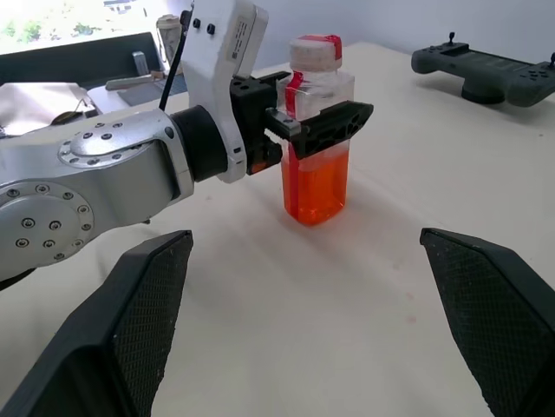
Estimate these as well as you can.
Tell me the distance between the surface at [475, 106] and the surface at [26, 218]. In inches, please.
22.3in.
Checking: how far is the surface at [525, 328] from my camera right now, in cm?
6.2cm.
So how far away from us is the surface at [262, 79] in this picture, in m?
0.253m.
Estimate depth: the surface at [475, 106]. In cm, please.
50.8cm.
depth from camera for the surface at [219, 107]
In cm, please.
21.5cm.
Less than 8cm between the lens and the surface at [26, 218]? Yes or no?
No.
